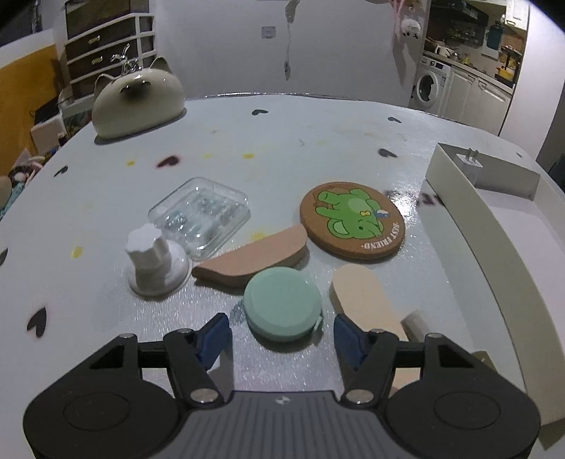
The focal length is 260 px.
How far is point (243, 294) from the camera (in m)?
0.180
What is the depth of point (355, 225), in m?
0.217
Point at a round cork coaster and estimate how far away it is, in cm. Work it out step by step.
Pixel: (354, 222)
Endpoints: (300, 203), (403, 237)
Size in pixels = √((403 − 300)² + (237 − 203)²) = 108 px
Physical size ≈ 9.5 cm
Depth = focal length × physical size / size in pixels = 260 × 9.5 / 108 = 22.9 cm
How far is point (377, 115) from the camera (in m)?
0.427
